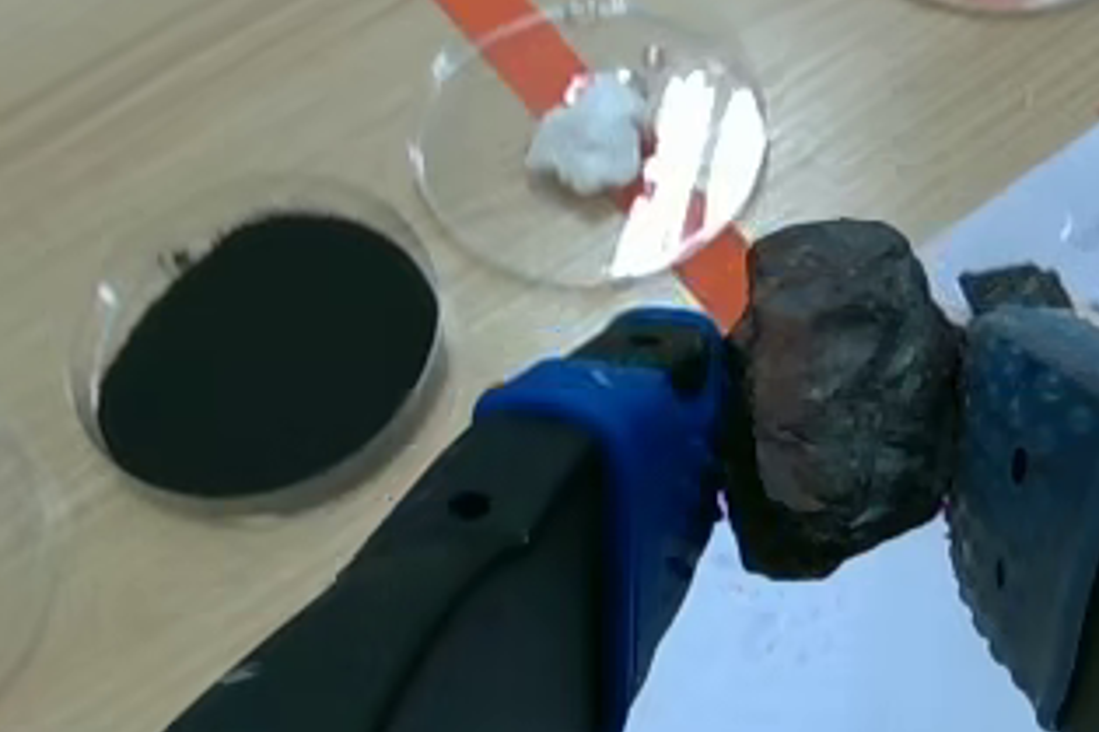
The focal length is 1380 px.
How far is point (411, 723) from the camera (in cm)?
8.3
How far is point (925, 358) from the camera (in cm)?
14.4
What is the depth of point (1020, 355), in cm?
13.2
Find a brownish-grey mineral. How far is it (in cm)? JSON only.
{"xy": [848, 351], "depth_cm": 14.0}
